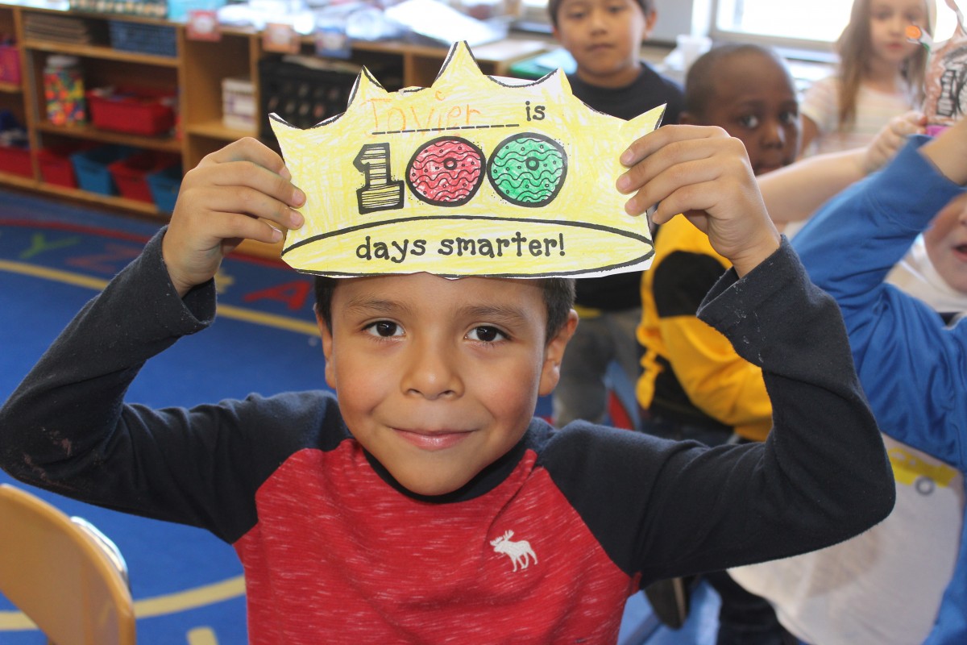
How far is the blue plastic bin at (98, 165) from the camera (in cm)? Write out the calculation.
Edges: (72, 154), (129, 154)
Real span ≈ 28.5 cm
Span in the image = 129 - 72 = 57 px
Focal length ≈ 900 px
Distance from the camera = focal length × real span / span in the image = 900 × 28.5 / 57 = 450.0 cm
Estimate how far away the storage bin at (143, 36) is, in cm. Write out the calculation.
Edges: (109, 35), (176, 42)
Real span ≈ 31.4 cm
Span in the image = √((176 - 109)² + (42 - 35)²) = 67 px
Distance from the camera = focal length × real span / span in the image = 900 × 31.4 / 67 = 421.8 cm
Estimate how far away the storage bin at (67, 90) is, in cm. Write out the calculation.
Edges: (60, 54), (66, 124)
Real span ≈ 35.2 cm
Span in the image = √((66 - 60)² + (124 - 54)²) = 70 px
Distance from the camera = focal length × real span / span in the image = 900 × 35.2 / 70 = 452.6 cm
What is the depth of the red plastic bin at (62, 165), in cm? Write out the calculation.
Edges: (40, 149), (82, 149)
Real span ≈ 21.6 cm
Span in the image = 82 - 40 = 42 px
Distance from the camera = focal length × real span / span in the image = 900 × 21.6 / 42 = 462.9 cm
